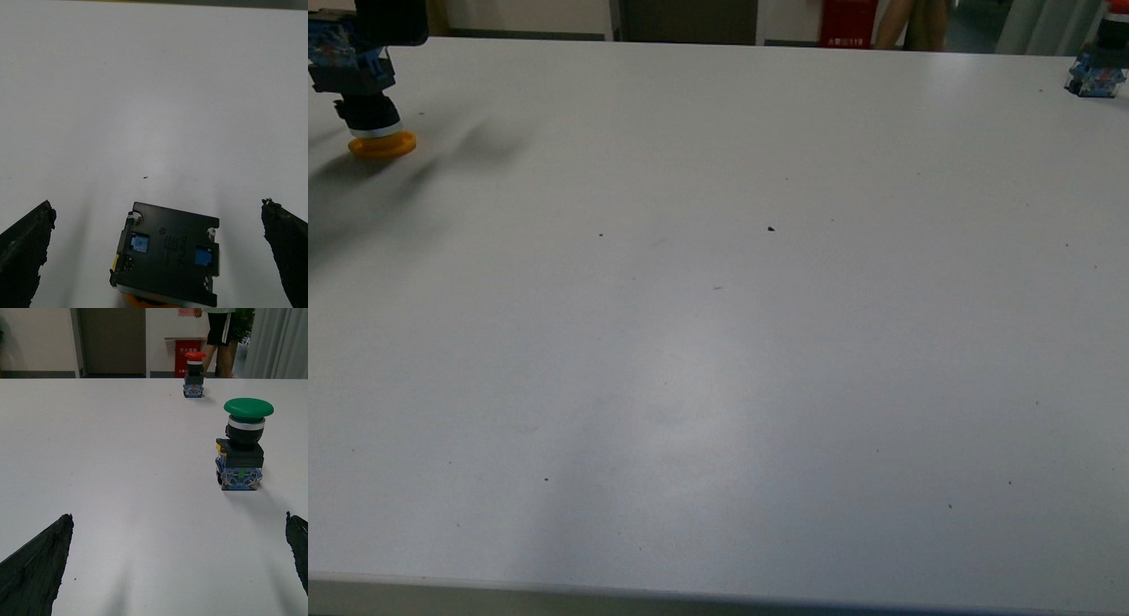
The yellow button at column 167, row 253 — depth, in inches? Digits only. 3.4
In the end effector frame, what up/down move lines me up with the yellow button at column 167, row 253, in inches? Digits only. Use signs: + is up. -0.1
